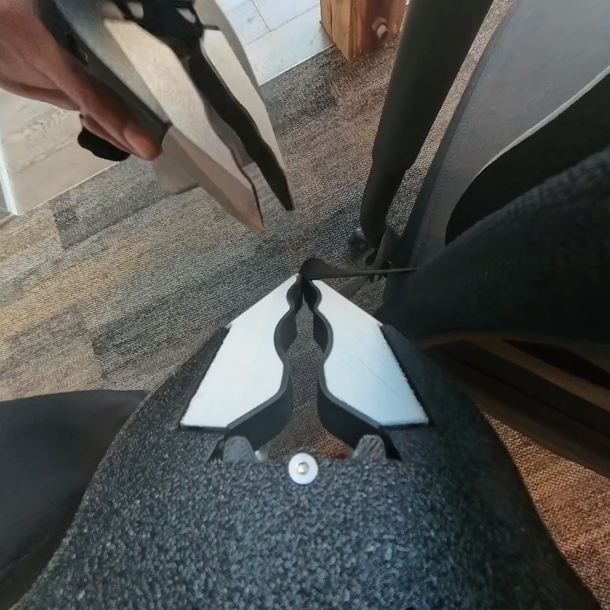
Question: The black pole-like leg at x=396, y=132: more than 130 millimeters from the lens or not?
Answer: Yep

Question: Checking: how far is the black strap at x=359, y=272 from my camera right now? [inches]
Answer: 7 inches

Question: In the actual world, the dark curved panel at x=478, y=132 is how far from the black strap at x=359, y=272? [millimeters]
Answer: 204 millimeters

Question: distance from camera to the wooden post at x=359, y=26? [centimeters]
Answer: 72 centimeters

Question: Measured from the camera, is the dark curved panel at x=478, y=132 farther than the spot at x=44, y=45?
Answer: Yep

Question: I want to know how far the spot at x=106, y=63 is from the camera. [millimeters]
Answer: 100 millimeters

